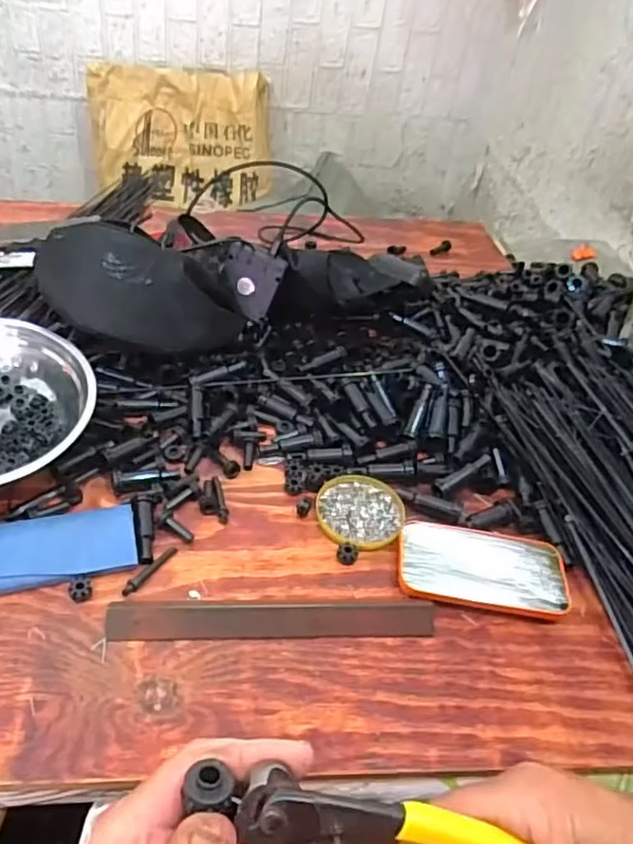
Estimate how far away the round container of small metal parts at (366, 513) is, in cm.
61.4
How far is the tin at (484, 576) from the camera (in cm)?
56.7
